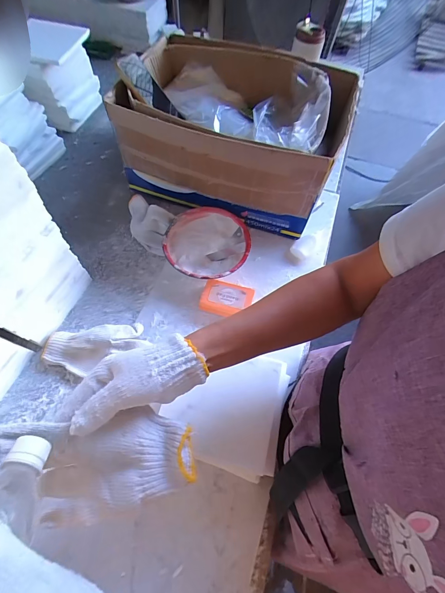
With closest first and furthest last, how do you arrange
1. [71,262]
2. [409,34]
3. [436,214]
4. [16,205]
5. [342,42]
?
1. [436,214]
2. [16,205]
3. [71,262]
4. [342,42]
5. [409,34]

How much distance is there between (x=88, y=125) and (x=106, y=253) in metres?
0.417

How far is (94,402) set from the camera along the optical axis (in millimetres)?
266

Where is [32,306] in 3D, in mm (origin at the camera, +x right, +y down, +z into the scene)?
(-303, 15, 471)

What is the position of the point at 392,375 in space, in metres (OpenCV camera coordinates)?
(0.122, 0.057, 0.214)

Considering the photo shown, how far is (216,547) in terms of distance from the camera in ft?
1.332

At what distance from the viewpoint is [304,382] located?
408 millimetres

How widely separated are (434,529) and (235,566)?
346 millimetres

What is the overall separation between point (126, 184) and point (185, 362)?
579 mm

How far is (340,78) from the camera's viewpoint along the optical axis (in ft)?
1.849

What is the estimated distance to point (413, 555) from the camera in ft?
0.629

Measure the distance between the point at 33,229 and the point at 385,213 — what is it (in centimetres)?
157.2

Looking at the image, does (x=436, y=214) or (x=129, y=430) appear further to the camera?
(x=129, y=430)

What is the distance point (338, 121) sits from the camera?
0.621 m

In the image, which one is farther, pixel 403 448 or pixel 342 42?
pixel 342 42

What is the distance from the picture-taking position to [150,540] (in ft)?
1.328

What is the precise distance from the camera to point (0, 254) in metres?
0.384

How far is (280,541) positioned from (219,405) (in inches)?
8.58

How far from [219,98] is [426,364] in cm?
63.9

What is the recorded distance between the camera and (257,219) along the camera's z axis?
2.019 feet

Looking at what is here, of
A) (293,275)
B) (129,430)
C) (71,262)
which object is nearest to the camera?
(129,430)

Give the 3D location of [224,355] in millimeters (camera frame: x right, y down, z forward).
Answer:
(2, 60, 305)
